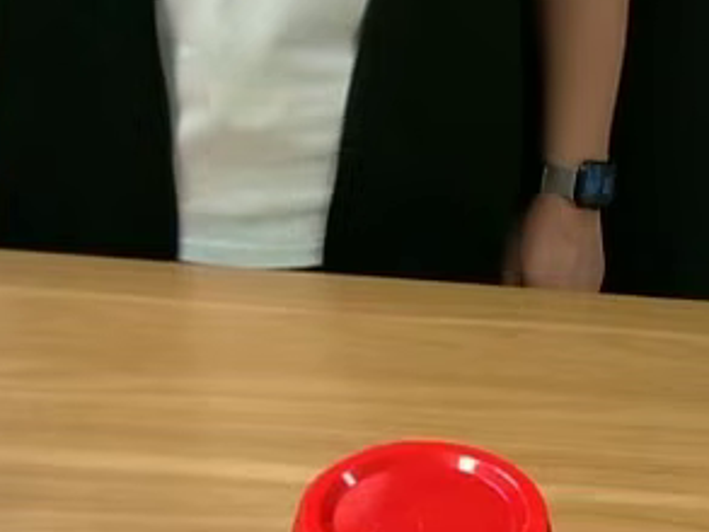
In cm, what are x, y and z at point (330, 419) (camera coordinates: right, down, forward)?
(-1.1, 7.8, 48.7)

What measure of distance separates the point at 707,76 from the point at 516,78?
218 mm

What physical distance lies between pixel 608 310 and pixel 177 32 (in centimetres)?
34.2

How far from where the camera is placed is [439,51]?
2.102 feet

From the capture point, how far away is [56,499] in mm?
430

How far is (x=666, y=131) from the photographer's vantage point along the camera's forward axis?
784 millimetres

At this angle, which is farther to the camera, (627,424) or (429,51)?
(429,51)

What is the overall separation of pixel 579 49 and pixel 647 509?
372mm

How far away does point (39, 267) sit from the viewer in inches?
26.43

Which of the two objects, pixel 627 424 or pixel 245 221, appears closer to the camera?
pixel 627 424

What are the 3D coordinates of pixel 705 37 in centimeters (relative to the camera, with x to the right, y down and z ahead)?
(29.4, -19.3, 75.5)

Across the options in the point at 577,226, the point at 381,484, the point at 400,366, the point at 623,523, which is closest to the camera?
the point at 381,484

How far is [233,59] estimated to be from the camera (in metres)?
0.65

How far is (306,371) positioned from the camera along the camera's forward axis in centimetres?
53.4

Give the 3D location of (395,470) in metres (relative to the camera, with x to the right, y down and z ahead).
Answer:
(0.011, 0.054, 0.248)

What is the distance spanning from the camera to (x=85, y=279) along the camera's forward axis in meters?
0.65

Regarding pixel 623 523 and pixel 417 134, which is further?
pixel 417 134

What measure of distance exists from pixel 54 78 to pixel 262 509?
39.2cm

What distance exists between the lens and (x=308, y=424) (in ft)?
1.58

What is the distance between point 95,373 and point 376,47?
0.918 ft

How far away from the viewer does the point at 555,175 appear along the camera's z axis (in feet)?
2.26

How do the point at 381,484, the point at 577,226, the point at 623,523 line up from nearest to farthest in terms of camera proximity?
the point at 381,484
the point at 623,523
the point at 577,226

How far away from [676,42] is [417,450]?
0.61 meters
